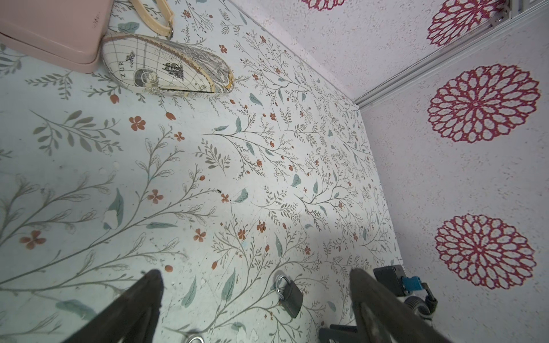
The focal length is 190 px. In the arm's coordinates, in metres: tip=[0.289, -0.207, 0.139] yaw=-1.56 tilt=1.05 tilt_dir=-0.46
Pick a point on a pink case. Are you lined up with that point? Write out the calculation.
Pink case: at (54, 30)
Spot straight below the gripper: (170, 271)
Error right in the picture ≈ -0.136 m
Error up in the picture ≈ 0.180 m
Picture right, in the arm's axes = (cos(yaw), sin(yaw)) = (cos(-1.56), sin(-1.56)) = (0.011, -1.000)
Picture up, in the arm's axes = (-sin(yaw), cos(yaw)) = (1.000, 0.011)
Move = error right × picture right + error up × picture up = -0.136 × (0.011, -1.000) + 0.180 × (1.000, 0.011) = (0.179, 0.138) m
Target = tip + move = (0.289, -0.207) + (0.179, 0.138) = (0.468, -0.069) m
Distance to move = √(0.179² + 0.138²) = 0.226 m
Lined up (within 0.02 m)? 0.226 ≥ 0.02, so no
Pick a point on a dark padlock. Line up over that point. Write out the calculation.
Dark padlock: at (290, 295)
Spot straight below the gripper: (170, 271)
Error right in the picture ≈ 0.157 m
Error up in the picture ≈ -0.033 m
Picture right, in the arm's axes = (cos(yaw), sin(yaw)) = (cos(-1.56), sin(-1.56)) = (0.011, -1.000)
Picture up, in the arm's axes = (-sin(yaw), cos(yaw)) = (1.000, 0.011)
Move = error right × picture right + error up × picture up = 0.157 × (0.011, -1.000) + (-0.033) × (1.000, 0.011) = (-0.031, -0.157) m
Target = tip + move = (0.289, -0.207) + (-0.031, -0.157) = (0.258, -0.364) m
Distance to move = √((-0.031)² + (-0.157)²) = 0.160 m
Lined up to begin with (within 0.02 m)? 0.160 ≥ 0.02, so no
